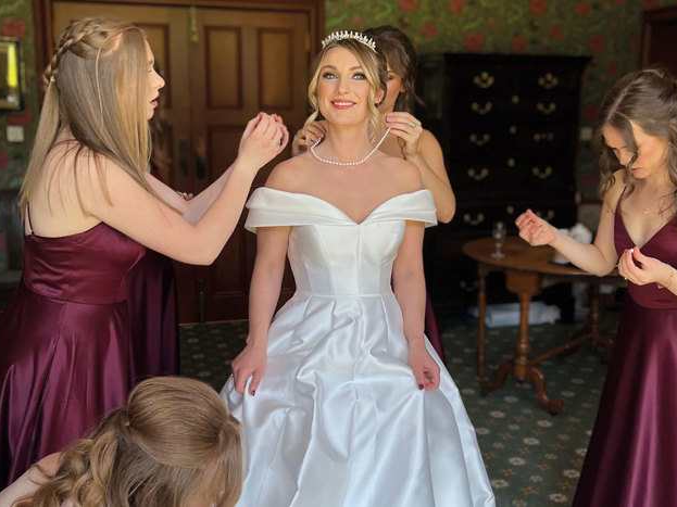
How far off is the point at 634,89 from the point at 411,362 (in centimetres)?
96

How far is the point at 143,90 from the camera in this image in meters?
1.73

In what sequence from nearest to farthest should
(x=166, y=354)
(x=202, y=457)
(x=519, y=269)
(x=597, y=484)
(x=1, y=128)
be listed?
(x=202, y=457) < (x=597, y=484) < (x=166, y=354) < (x=519, y=269) < (x=1, y=128)

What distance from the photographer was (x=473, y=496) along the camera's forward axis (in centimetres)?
217

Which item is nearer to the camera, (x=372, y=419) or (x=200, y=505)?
(x=200, y=505)

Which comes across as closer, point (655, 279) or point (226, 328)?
point (655, 279)

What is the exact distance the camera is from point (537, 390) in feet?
12.8

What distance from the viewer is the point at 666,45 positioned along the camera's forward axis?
6061 millimetres

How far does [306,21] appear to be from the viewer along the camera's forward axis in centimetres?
546

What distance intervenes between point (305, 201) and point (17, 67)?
11.9ft

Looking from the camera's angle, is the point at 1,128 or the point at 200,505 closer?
the point at 200,505

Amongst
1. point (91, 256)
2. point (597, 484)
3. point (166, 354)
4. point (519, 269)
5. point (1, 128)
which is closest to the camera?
point (91, 256)

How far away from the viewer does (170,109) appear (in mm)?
5312

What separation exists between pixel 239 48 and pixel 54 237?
151 inches

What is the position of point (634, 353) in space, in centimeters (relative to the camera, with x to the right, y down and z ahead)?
(86, 29, 218)

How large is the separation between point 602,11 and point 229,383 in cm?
521

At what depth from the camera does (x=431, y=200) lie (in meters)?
2.23

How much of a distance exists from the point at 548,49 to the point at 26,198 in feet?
16.8

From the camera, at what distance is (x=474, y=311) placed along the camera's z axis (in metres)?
5.65

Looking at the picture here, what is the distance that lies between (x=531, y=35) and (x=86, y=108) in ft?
16.3

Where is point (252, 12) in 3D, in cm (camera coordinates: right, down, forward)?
(-61, -172, 531)

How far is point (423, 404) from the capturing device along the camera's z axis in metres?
2.02

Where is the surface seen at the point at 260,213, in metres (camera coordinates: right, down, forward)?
(-0.22, -0.11, 2.11)
